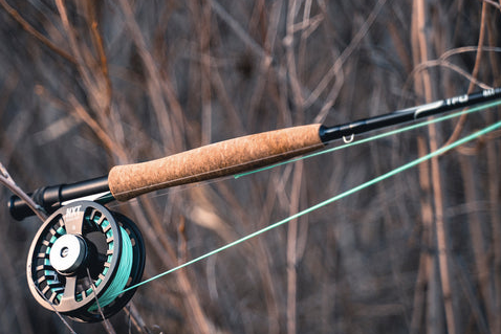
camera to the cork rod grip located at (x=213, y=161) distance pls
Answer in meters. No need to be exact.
It's 0.65 m away.

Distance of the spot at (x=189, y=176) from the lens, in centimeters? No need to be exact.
That's 65 cm.

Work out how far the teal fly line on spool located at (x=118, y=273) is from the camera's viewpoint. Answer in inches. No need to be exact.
It's roughly 25 in from the lens.

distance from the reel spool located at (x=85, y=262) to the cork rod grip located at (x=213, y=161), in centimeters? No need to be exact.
Straight line: 13 cm.

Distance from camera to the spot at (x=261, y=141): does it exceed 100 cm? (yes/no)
No

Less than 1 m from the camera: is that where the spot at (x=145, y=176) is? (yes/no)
Yes

